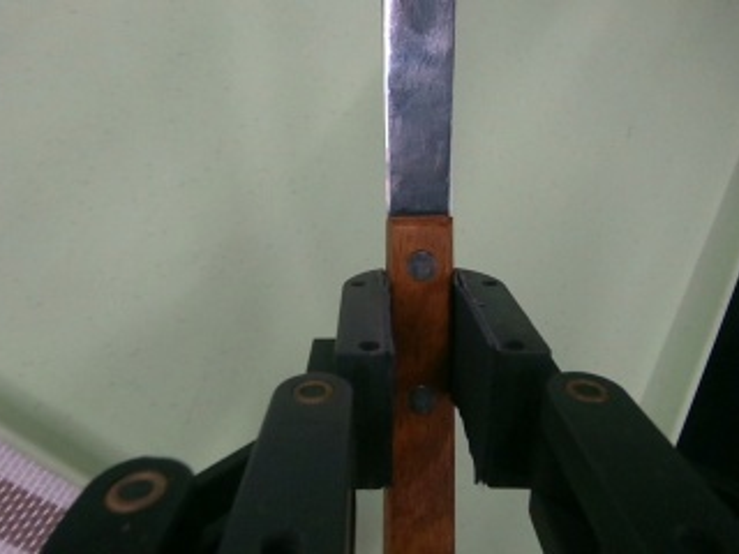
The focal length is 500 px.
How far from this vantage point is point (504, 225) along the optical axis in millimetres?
180

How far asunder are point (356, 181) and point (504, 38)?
90mm

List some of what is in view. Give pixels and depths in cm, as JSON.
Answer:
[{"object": "knife", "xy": [416, 188], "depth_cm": 9.8}, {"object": "tray", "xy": [123, 174], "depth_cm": 14.8}]

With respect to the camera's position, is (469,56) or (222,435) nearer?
(222,435)

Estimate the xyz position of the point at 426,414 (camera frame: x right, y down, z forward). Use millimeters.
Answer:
(11, 26, 93)

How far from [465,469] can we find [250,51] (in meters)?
0.15

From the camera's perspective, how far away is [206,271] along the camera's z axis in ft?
0.49

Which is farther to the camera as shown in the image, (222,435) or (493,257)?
(493,257)

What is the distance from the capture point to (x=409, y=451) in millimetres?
95

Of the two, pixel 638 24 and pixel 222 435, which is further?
pixel 638 24

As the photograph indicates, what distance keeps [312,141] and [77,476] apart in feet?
0.39

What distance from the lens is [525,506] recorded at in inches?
6.44

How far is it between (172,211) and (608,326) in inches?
6.15

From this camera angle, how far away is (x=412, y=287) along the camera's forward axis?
94 millimetres

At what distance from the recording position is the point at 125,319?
0.14m

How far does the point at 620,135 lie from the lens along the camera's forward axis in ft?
0.67

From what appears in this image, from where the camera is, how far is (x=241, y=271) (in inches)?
6.00

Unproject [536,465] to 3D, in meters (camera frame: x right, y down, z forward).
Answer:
(0.022, 0.025, 0.065)
